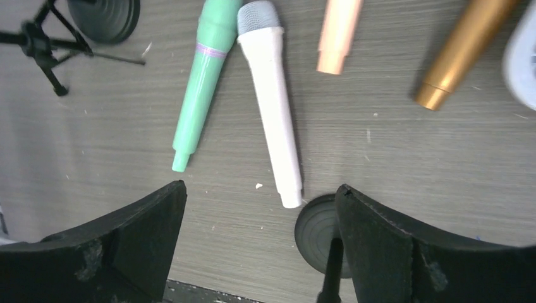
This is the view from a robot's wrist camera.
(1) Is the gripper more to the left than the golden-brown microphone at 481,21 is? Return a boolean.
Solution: true
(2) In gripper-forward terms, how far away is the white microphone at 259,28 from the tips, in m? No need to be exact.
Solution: 0.19 meters
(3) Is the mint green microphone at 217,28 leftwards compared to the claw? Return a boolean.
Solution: true
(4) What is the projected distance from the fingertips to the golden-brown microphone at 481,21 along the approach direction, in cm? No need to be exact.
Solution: 15 centimeters
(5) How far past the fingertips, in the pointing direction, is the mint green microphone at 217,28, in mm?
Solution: 209 millimeters
